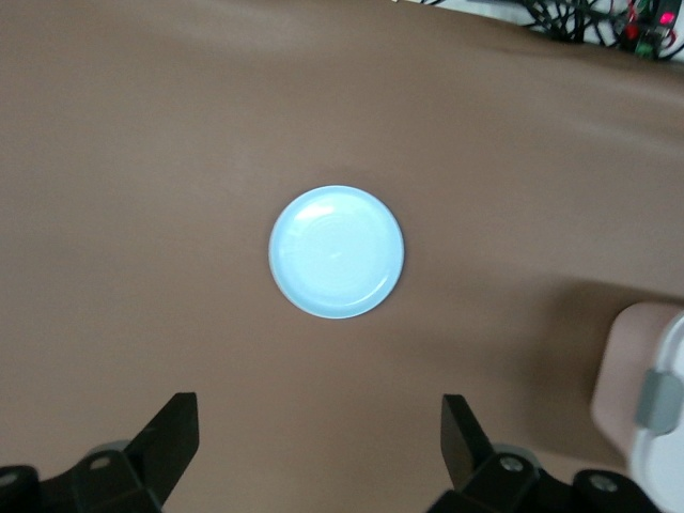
1. To have my jaws aim straight at the light blue plate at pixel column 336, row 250, which way in my camera view: up or down?
Up
2. How far in front of the end effector tip, along its axis, is the light blue plate in inches?
About 17.0 inches
